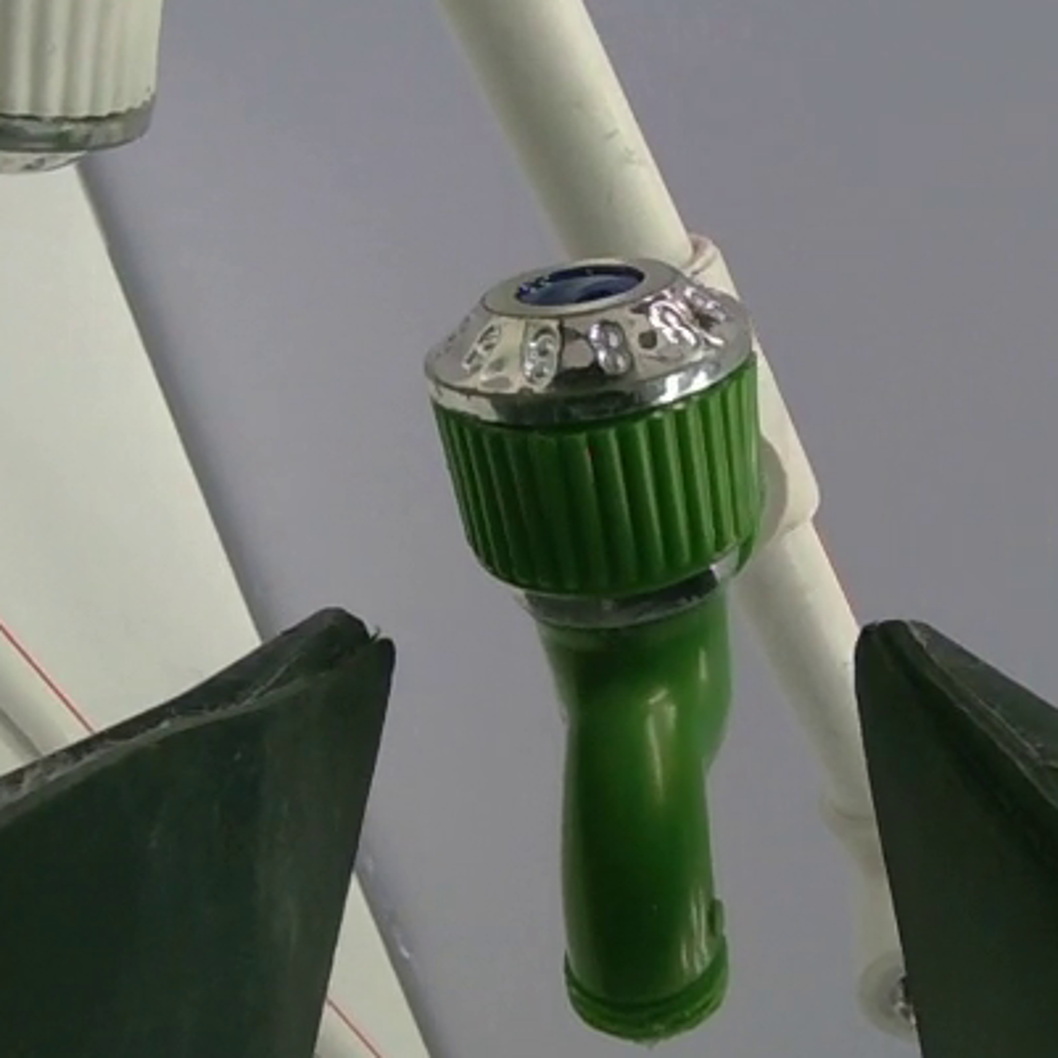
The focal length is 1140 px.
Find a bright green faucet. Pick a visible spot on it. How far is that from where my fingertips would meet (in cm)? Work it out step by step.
Where the fingertips would meet: at (618, 617), depth ≈ 14.9 cm
Bright green faucet: at (594, 362), depth ≈ 12.3 cm
Ahead = object depth - fingertip depth = 12.3 - 14.9 = -2.6 cm
Right of the fingertips ≈ -0.2 cm
Down from the fingertips ≈ -3.1 cm
Straight-line distance = √(ahead² + right² + down²) = √((-2.6)² + (-0.2)² + (-3.1)²) = 4.1 cm
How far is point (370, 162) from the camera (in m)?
0.710
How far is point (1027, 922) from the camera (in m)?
0.083
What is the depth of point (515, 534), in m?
0.130
